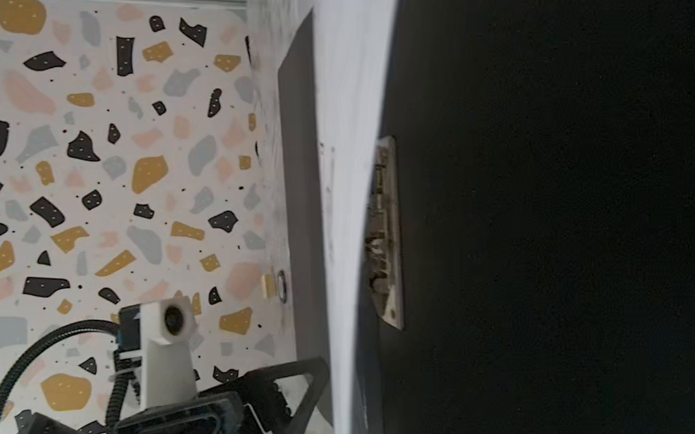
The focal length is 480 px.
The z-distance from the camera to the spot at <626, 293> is 5 inches.
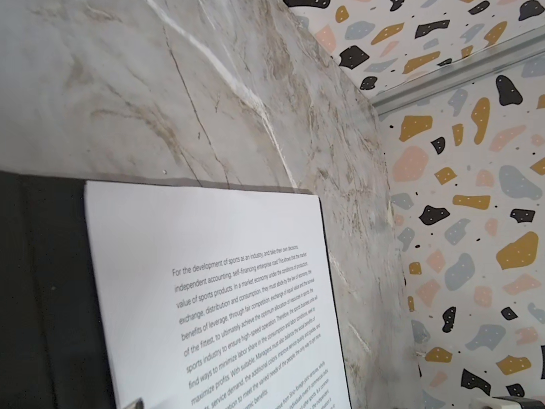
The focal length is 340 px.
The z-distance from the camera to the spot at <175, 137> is 6 inches.
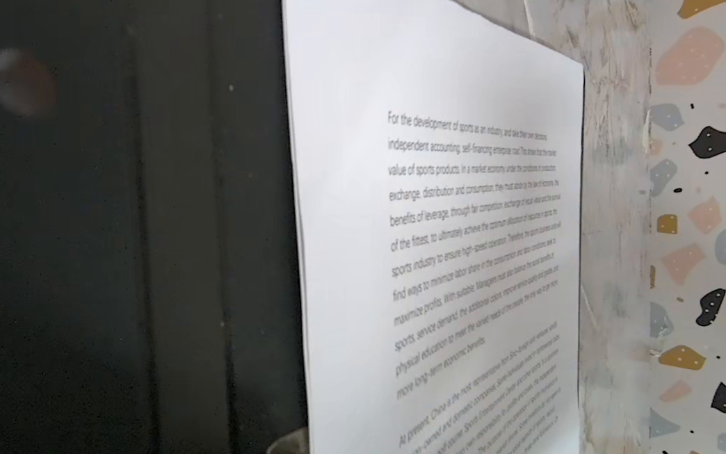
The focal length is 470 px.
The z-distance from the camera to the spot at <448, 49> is 6 inches.
